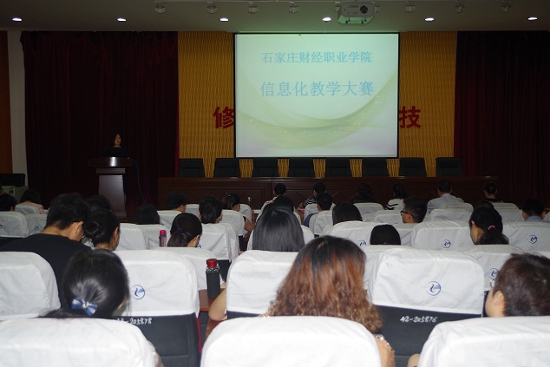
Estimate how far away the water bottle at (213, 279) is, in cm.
266.0
